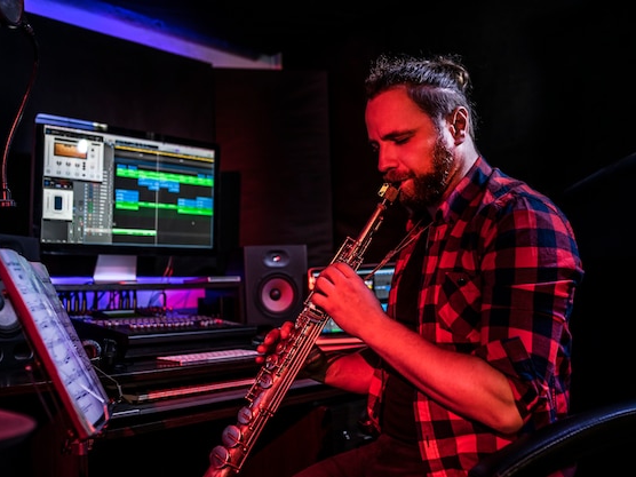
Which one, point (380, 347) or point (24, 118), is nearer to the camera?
point (380, 347)

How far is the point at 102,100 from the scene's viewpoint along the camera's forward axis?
8.31 ft

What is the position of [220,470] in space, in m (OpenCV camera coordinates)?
(-0.23, 0.55, 1.45)

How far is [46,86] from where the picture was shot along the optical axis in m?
2.37

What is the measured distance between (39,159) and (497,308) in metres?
1.56

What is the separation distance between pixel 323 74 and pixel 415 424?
2.02 m

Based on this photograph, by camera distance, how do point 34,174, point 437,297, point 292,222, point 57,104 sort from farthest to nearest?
1. point 292,222
2. point 57,104
3. point 34,174
4. point 437,297

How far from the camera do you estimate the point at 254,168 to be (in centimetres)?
294

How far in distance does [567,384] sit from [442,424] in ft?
0.98

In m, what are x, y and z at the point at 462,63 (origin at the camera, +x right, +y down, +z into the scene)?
(0.60, -0.73, 2.53)

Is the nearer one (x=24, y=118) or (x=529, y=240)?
(x=529, y=240)

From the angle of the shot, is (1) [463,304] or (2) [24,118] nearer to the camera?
(1) [463,304]

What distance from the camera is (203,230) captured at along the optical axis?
2473mm

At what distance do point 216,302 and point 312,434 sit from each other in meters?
0.73

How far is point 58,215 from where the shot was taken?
207 centimetres

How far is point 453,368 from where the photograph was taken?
122cm

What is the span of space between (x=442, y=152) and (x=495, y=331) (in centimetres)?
52

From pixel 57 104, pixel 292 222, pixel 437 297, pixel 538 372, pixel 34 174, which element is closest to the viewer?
pixel 538 372

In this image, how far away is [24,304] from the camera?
39.6 inches

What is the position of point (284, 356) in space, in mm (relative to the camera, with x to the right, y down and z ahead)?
(-88, 308, 1592)

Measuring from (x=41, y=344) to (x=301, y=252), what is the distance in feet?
5.10

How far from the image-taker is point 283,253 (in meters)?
2.47

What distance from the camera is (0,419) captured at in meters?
0.76
